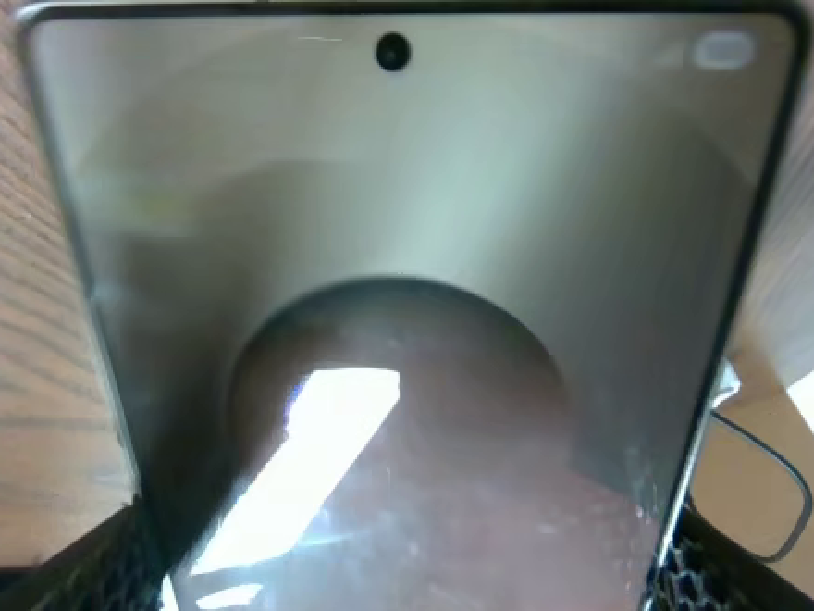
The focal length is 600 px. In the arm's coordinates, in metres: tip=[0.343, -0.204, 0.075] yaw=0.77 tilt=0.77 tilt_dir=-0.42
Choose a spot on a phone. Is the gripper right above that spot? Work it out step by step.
Phone: pixel (413, 202)
Going straight down, the gripper lands at: (385, 546)
Gap right in the picture: about 0.015 m
Gap up in the picture: about 0.041 m
Picture right, in the arm's axes = (cos(yaw), sin(yaw)) = (cos(0.77), sin(0.77)) = (0.718, 0.696)
Picture up, in the arm's axes = (-sin(yaw), cos(yaw)) = (-0.696, 0.718)
Move = gap right * picture right + gap up * picture up = 0.015 * (0.718, 0.696) + 0.041 * (-0.696, 0.718) = (-0.018, 0.040) m
Goal = tip + move = (0.343, -0.204) + (-0.018, 0.040) = (0.325, -0.164) m
Length of the move = sqrt((-0.018)^2 + 0.040^2) = 0.044 m
Lined up (within 0.02 m)? 0.044 >= 0.02, so no
